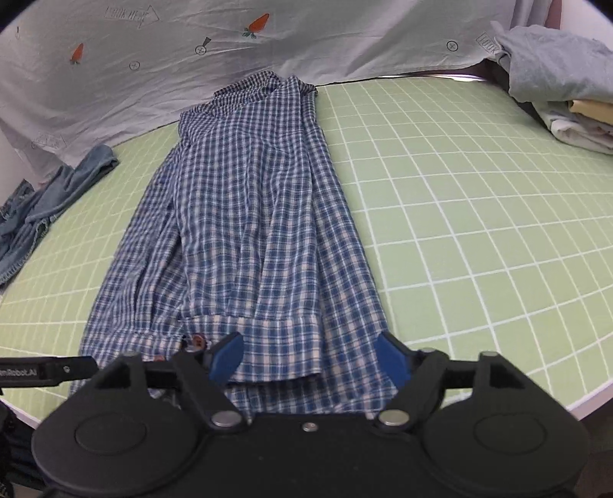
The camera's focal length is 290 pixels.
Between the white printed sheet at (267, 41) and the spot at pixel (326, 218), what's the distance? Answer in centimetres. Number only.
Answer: 51.5
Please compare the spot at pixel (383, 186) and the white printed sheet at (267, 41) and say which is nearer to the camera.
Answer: spot at pixel (383, 186)
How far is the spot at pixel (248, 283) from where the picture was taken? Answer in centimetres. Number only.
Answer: 22.5
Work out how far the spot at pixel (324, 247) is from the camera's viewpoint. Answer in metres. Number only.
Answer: 0.246
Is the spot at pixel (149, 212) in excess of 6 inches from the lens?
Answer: yes
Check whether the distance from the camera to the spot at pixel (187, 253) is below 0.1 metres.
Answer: no
